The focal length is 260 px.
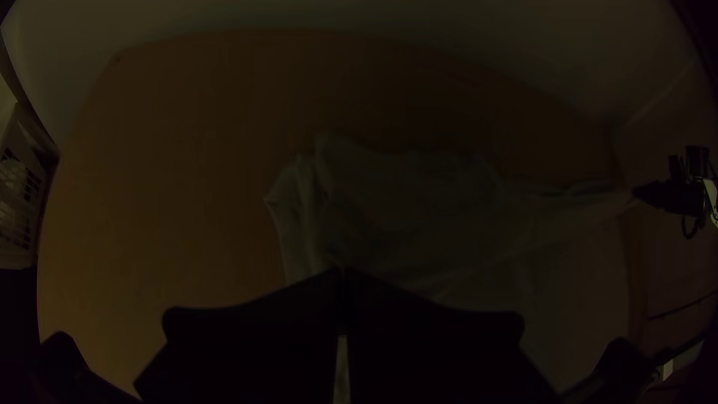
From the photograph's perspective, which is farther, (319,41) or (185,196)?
(319,41)

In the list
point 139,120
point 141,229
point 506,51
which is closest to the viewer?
point 141,229

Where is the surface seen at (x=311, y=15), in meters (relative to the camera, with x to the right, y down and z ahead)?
(-0.044, -0.270, 0.293)

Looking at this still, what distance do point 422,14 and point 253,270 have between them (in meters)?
0.400

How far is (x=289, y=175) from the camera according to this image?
19.0 centimetres

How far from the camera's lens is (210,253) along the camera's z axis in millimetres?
181

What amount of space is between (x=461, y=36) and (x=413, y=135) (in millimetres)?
248

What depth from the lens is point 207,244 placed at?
183mm

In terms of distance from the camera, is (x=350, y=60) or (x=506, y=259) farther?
(x=350, y=60)

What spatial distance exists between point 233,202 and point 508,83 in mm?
508

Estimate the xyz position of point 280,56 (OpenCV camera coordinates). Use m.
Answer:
(-0.080, -0.191, 0.285)

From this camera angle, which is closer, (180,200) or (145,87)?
(180,200)

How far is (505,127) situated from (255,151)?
0.335 m

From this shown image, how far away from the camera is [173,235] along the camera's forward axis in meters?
0.179

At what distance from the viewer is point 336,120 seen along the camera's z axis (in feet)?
0.823

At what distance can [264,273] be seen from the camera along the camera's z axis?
0.183 m

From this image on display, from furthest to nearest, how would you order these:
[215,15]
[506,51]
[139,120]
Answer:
1. [506,51]
2. [215,15]
3. [139,120]

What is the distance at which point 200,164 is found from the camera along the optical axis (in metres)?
0.208

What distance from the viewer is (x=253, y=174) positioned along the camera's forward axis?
213mm

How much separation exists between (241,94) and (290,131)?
0.079m

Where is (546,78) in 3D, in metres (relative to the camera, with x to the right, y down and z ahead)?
(0.453, -0.281, 0.387)

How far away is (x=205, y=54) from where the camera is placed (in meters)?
0.272

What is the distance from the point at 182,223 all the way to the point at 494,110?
41.9 centimetres
